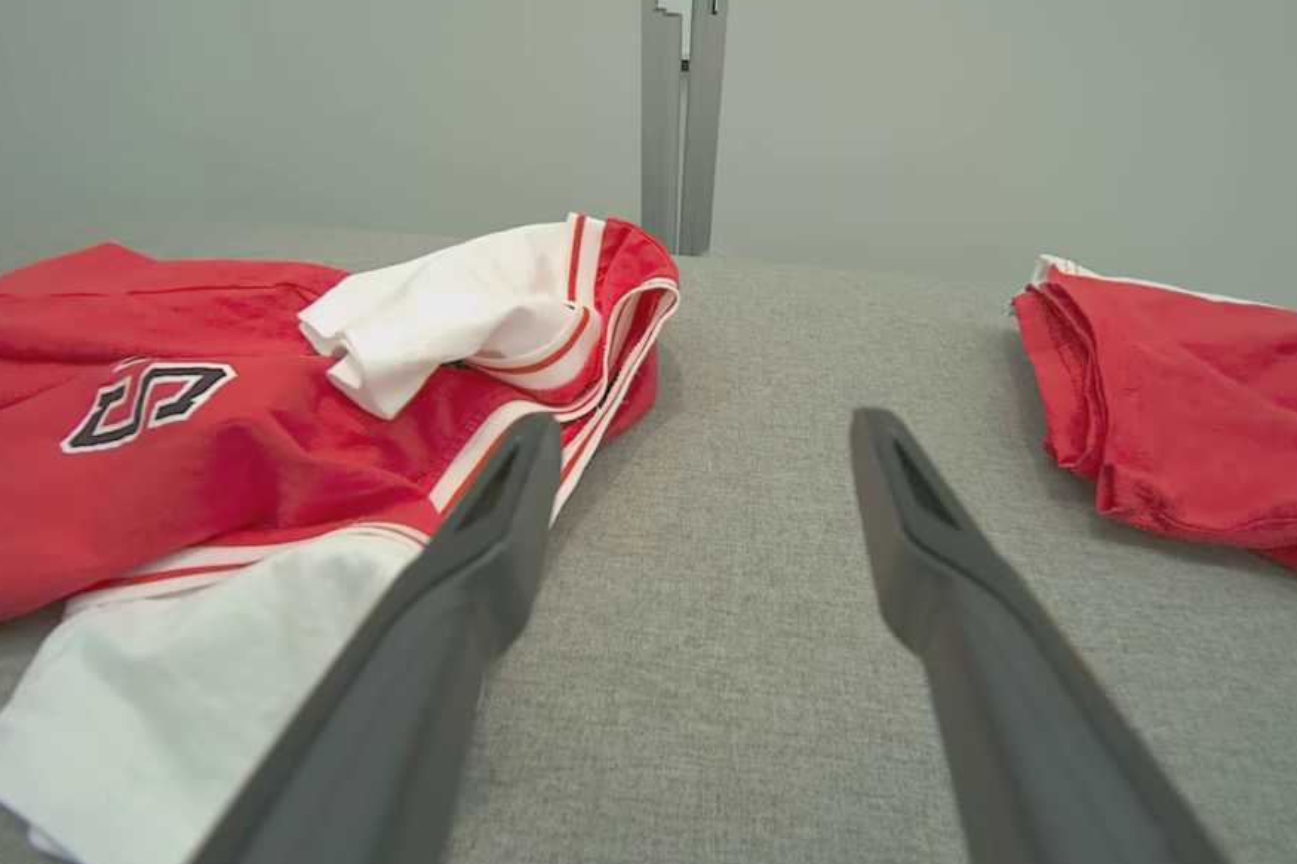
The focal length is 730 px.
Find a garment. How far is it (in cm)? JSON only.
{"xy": [187, 652], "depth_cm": 17.9}
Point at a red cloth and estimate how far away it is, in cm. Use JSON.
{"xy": [1248, 440], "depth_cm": 27.1}
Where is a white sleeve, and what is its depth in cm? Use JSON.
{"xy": [472, 304], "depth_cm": 26.1}
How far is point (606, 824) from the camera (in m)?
0.18
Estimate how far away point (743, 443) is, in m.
0.29
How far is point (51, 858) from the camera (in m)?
0.16
